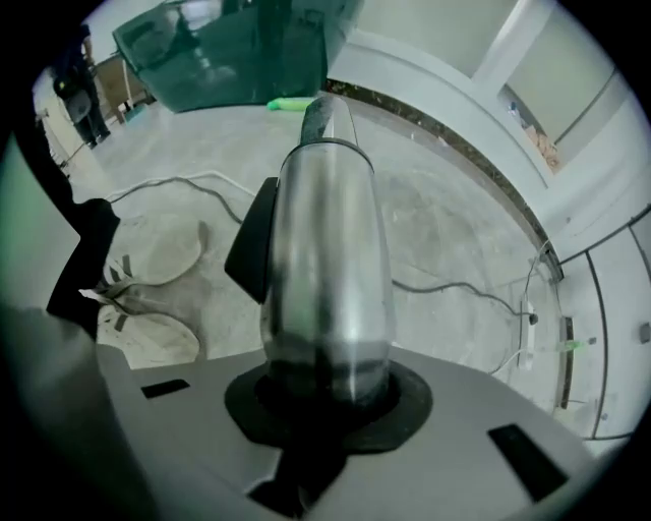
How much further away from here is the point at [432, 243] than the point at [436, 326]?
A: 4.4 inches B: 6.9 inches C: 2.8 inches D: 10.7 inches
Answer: C
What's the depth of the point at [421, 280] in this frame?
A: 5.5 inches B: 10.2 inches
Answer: B
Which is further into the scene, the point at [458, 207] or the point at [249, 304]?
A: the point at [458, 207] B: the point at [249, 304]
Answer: A
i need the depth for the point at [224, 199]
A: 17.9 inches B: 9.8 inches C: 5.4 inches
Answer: B
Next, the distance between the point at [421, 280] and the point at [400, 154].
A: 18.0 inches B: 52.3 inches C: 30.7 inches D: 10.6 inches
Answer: A
